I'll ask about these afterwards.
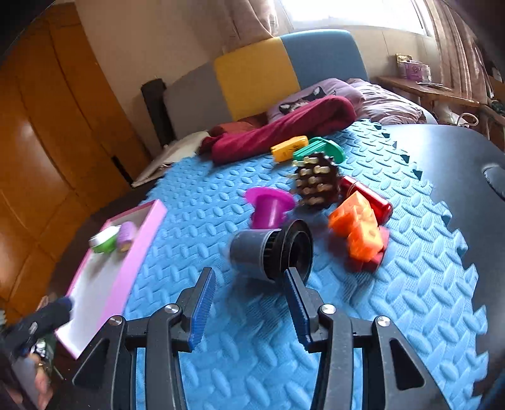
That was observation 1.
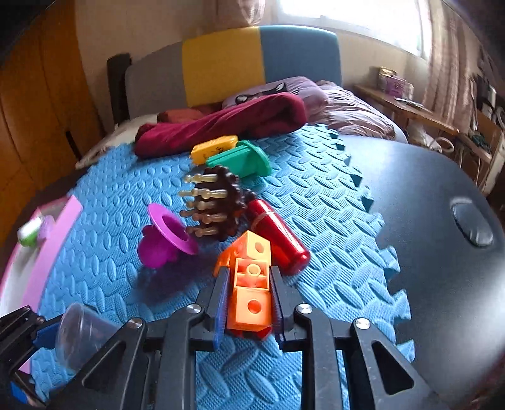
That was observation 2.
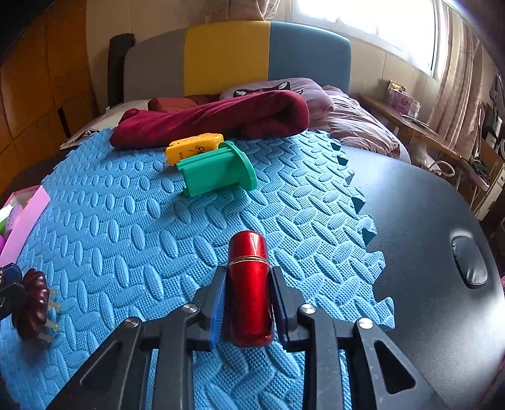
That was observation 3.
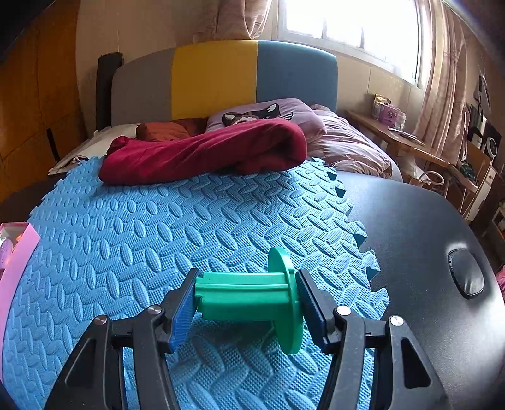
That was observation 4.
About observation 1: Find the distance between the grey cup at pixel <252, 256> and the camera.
14.2 cm
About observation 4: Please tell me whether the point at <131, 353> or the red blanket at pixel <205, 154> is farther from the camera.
The red blanket at pixel <205, 154>
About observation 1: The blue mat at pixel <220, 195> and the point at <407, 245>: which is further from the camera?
The blue mat at pixel <220, 195>
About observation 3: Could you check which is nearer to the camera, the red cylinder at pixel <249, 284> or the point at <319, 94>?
The red cylinder at pixel <249, 284>
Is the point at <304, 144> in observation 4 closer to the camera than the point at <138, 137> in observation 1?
Yes
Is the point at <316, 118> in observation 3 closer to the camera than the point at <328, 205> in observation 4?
No
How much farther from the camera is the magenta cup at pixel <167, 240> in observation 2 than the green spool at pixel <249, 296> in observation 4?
3.7 cm
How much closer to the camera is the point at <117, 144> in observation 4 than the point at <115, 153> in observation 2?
10.2 cm
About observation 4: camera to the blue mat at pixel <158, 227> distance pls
18.6 cm
